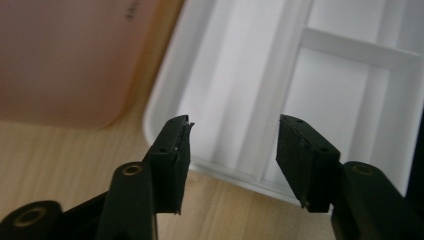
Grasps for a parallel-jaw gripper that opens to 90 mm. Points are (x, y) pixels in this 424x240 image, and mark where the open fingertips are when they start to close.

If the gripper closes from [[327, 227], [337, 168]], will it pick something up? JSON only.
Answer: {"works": false, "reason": "misses"}

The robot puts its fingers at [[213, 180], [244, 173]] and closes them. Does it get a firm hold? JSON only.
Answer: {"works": false, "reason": "too_narrow"}

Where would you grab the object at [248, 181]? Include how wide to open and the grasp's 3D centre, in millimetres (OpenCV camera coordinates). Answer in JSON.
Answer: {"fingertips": [[243, 213], [251, 154]], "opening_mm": 41, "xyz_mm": [25, 45, 151]}

